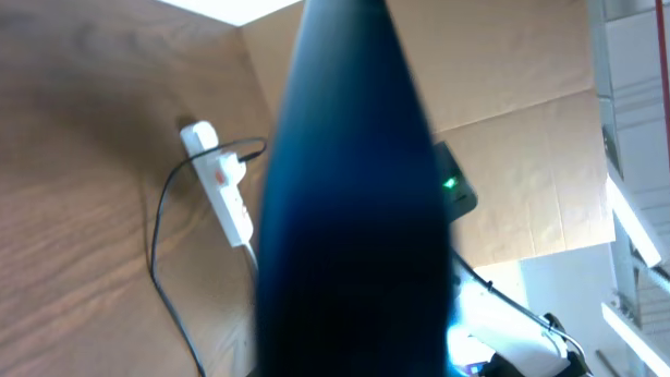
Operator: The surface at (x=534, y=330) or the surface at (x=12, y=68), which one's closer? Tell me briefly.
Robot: the surface at (x=12, y=68)
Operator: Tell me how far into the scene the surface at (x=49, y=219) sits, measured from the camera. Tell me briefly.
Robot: Estimated at 12.5 inches.
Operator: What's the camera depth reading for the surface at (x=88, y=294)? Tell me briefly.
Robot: 13.0 inches, roughly.
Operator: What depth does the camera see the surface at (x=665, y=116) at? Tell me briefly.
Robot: Looks like 97.4 inches.
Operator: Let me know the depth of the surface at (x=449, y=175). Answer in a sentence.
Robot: I'd say 12.1 inches.
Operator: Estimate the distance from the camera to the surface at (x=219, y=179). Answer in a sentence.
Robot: That's 21.4 inches.
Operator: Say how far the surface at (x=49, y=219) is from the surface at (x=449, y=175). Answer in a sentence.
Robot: My estimate is 14.0 inches.
